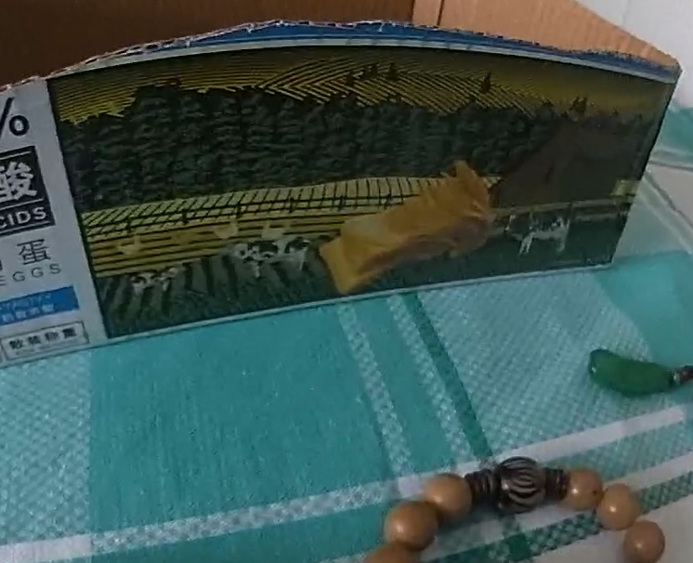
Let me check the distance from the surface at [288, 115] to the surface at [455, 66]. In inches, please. 1.6 in
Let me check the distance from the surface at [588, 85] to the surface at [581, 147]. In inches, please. 0.9 in
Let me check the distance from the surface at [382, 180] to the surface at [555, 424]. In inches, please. 3.1 in
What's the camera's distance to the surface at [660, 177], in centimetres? 29.1 cm
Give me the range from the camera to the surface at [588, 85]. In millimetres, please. 145 mm
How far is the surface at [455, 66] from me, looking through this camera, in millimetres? 128 mm
